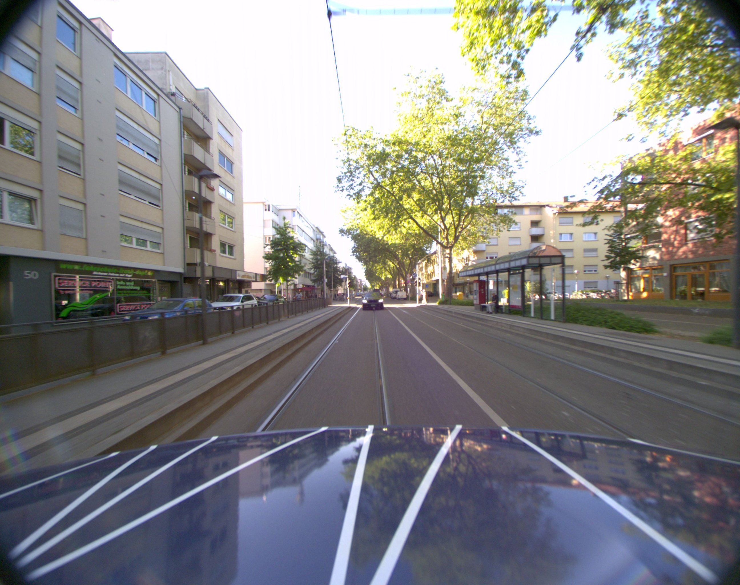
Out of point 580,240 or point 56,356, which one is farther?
point 580,240

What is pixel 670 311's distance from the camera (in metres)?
13.1

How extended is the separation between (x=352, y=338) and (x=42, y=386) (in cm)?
711

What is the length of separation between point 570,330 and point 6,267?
20.7 metres

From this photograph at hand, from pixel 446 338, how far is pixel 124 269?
56.3 ft

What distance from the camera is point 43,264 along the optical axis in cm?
1079

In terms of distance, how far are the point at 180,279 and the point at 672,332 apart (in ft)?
85.9

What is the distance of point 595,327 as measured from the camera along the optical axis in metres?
9.02

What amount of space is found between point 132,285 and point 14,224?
508cm

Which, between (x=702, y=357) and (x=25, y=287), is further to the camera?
(x=25, y=287)

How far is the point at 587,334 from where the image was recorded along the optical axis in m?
8.03

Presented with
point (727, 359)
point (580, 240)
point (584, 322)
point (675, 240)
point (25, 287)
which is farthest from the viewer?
point (580, 240)

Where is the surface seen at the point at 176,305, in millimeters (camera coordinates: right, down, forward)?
(-9082, 480, 12097)

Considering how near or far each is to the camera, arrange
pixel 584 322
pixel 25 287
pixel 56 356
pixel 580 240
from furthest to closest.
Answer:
pixel 580 240 → pixel 25 287 → pixel 584 322 → pixel 56 356

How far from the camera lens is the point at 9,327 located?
9844 millimetres

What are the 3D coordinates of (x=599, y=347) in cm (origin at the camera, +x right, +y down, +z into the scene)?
(536, 122, 611)

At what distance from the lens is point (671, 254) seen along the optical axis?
21.3 m

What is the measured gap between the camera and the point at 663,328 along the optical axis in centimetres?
1026

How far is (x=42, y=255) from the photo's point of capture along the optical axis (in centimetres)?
1059

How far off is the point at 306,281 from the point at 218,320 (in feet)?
151

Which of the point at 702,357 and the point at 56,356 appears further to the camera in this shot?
the point at 702,357

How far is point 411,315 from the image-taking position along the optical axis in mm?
18919

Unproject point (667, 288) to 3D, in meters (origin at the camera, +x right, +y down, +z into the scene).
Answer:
(24.53, -0.53, 21.55)
